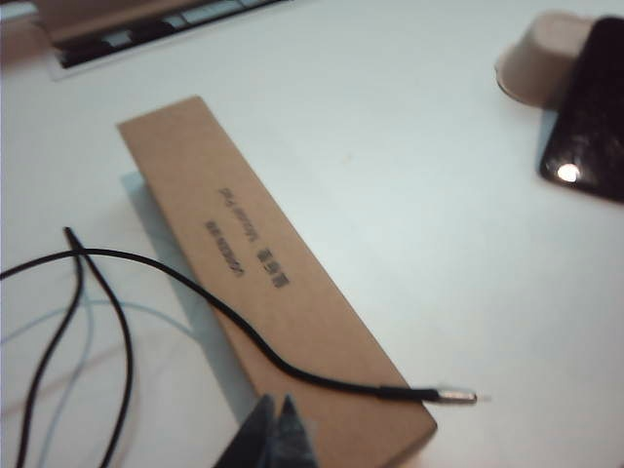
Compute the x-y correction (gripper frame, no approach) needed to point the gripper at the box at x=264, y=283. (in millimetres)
Left by 24 millimetres, down by 65 millimetres
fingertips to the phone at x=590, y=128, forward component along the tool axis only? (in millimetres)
310 millimetres
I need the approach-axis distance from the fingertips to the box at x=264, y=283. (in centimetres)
14.0 centimetres
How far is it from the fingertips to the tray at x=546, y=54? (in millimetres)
448 millimetres
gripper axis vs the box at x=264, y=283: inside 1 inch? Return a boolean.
False
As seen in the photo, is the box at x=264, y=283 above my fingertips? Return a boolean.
True
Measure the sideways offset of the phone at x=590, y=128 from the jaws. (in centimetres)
Right by 23.4 centimetres
